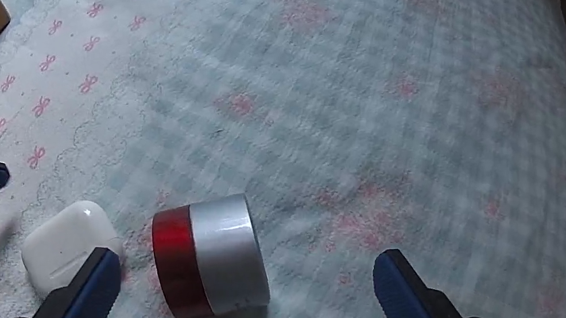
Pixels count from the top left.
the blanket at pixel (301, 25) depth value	9.4 inches.
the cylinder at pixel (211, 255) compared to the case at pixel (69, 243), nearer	The cylinder.
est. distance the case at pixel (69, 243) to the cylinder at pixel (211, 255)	3.2 inches.
